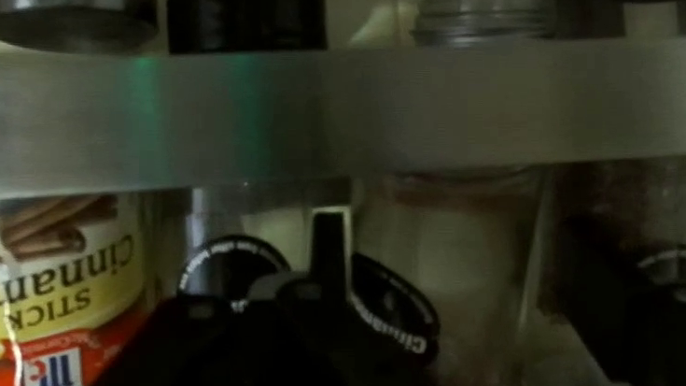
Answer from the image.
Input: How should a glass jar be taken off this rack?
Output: Grip it gently but firmly and lift it clear of the metal rail before pulling it out.
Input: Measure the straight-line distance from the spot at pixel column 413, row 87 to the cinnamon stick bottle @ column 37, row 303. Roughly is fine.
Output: Roughly 88 millimeters
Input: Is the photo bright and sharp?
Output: No, it is dim and rather blurry, with dark shadows in the lower part.
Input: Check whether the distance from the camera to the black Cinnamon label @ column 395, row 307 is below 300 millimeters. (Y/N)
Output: Y
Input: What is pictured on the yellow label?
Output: brown cinnamon sticks
